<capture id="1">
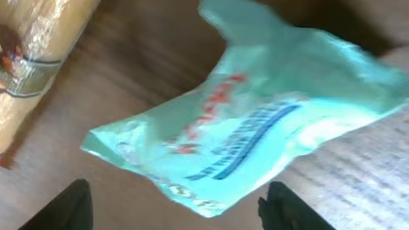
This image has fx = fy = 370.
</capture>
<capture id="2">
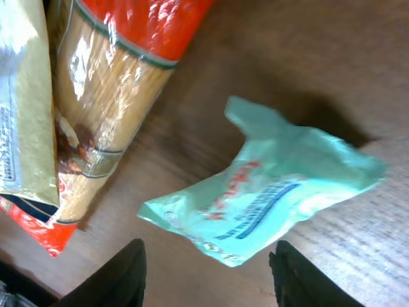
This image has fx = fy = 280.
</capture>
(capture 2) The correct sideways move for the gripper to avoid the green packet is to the left.
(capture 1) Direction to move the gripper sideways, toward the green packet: right.
